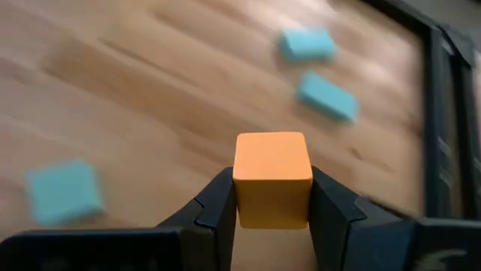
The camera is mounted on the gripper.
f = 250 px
Turn this picture through a half turn: is the teal block located at (65,199) then on the right or left of it?
right

If an editor dragged the two together until they overlapped, respecting occlusion by depth, which of the orange block located at (273,172) or the teal block located at (65,199) would stay fully visible?
the orange block

Which side of the teal block located at (65,199), right or left from the camera's view, can a gripper come in from sideways with no risk of bumping the orange block located at (273,172)?
left

